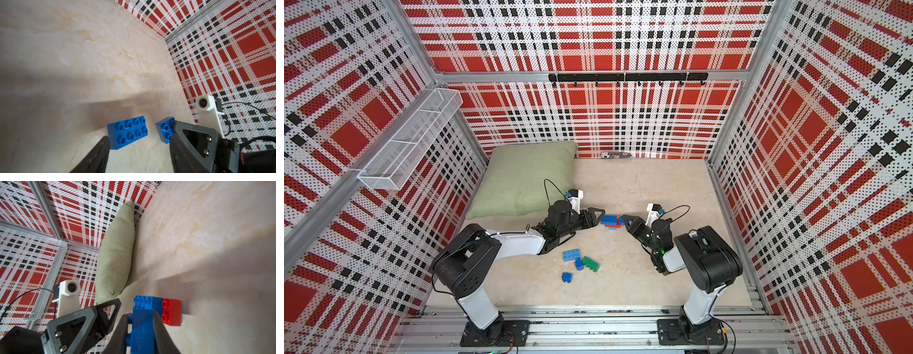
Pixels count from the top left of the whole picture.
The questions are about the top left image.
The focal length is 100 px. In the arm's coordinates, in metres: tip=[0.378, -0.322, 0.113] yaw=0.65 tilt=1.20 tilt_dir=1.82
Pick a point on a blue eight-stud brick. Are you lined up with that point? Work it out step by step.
Blue eight-stud brick: pixel (128, 131)
Going straight down, the gripper lands at: (111, 143)
Gap right in the image ≈ 0.023 m
Gap up in the image ≈ 0.014 m
Image right, in the arm's axes = (cos(yaw), sin(yaw)) = (cos(0.65), sin(0.65)) = (0.796, 0.605)
Image up, in the arm's axes = (-sin(yaw), cos(yaw)) = (-0.605, 0.796)
Move = gap right × image right + gap up × image up = 0.023 × (0.796, 0.605) + 0.014 × (-0.605, 0.796) = (0.010, 0.025) m
Goal = tip + move = (0.378, -0.322) + (0.010, 0.025) = (0.388, -0.297) m
Length of the move = √(0.010² + 0.025²) = 0.027 m
Lined up (within 0.02 m)? 0.027 ≥ 0.02, so no
